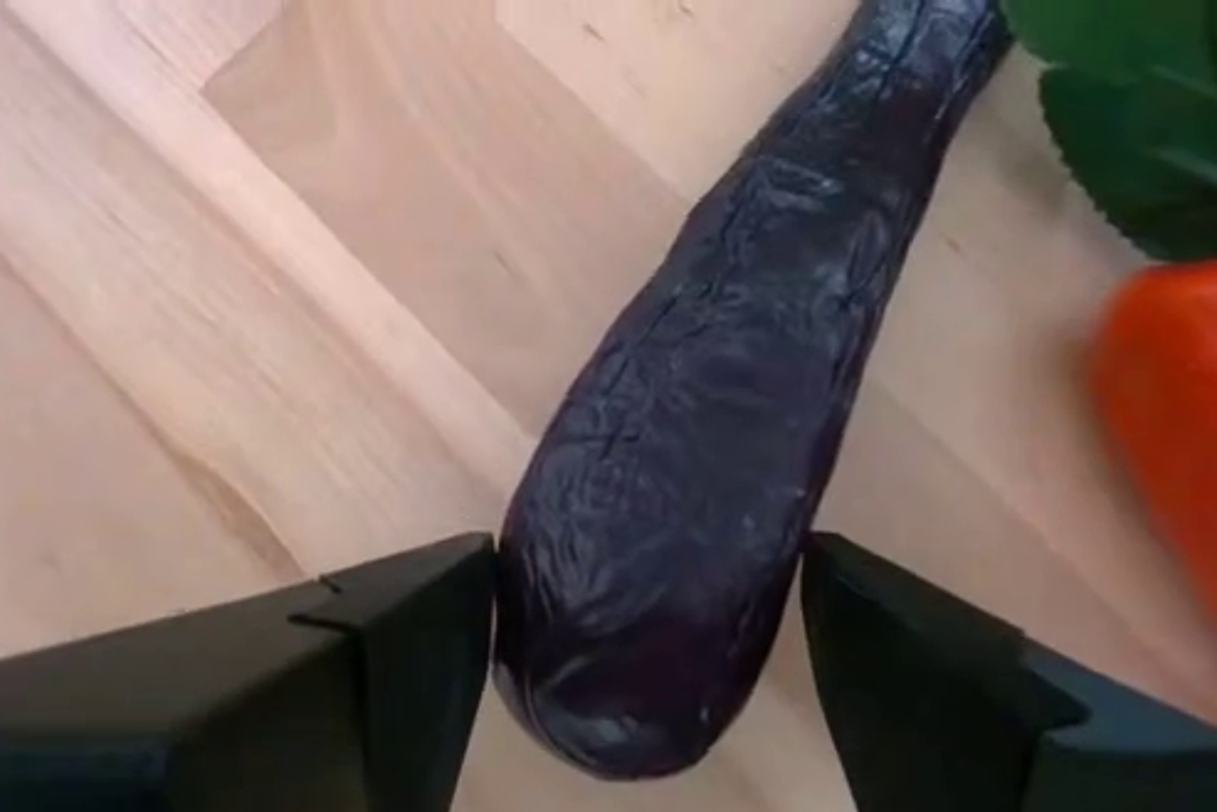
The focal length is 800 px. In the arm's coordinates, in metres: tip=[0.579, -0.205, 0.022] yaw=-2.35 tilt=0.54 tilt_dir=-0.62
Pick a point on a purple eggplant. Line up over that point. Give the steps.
Purple eggplant: pixel (734, 420)
Spot straight below the gripper: (633, 575)
Offset right in the picture ≈ 0.013 m
Offset up in the picture ≈ 0.020 m
Picture right, in the arm's axes = (cos(yaw), sin(yaw)) = (cos(-2.35), sin(-2.35)) = (-0.703, -0.711)
Picture up, in the arm's axes = (-sin(yaw), cos(yaw)) = (0.711, -0.703)
Move = offset right × picture right + offset up × picture up = 0.013 × (-0.703, -0.711) + 0.020 × (0.711, -0.703) = (0.005, -0.023) m
New position = tip + move = (0.579, -0.205) + (0.005, -0.023) = (0.584, -0.228) m
Distance to move = √(0.005² + (-0.023)²) = 0.024 m
Already lined up (within 0.02 m)? 0.024 ≥ 0.02, so no
